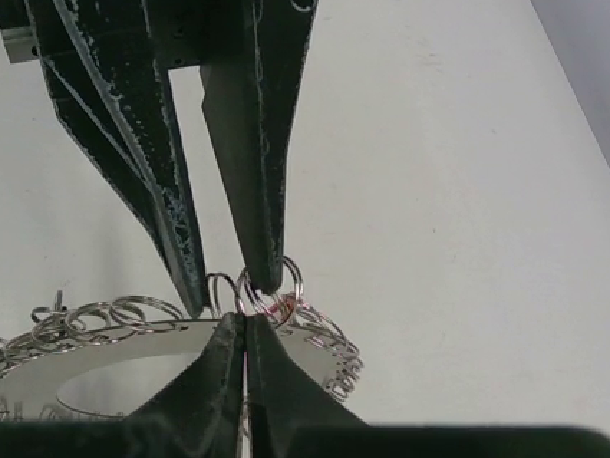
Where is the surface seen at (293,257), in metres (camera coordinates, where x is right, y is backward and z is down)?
(-0.009, -0.390, 0.020)

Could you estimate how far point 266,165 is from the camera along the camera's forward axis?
140mm

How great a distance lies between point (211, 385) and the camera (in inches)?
3.63

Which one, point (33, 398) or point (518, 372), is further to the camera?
point (518, 372)

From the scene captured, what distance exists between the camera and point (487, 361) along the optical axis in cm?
43.9

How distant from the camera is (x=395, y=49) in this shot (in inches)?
22.02

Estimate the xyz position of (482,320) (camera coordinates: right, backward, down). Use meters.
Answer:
(0.141, -0.456, 0.074)

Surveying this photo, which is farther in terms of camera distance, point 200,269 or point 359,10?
point 359,10

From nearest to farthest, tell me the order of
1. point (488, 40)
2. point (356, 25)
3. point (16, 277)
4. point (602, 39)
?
point (16, 277), point (356, 25), point (488, 40), point (602, 39)

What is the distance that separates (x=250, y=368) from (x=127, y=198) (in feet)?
0.254

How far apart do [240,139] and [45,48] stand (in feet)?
0.183

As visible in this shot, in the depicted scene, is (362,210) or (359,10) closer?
(362,210)

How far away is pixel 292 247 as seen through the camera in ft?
1.293

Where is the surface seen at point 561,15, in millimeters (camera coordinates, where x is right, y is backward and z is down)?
(317, -738, -265)

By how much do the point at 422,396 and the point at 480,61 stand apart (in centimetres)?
39.1

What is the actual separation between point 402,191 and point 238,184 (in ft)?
1.102

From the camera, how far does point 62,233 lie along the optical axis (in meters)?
0.315

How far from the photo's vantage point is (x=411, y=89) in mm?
544

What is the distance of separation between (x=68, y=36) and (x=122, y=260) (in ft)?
0.670

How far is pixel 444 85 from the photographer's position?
1.879 feet

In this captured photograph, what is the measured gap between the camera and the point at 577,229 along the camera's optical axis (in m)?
0.577

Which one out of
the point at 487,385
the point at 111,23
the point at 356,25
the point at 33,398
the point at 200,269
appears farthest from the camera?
the point at 356,25

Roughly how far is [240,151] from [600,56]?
684 mm
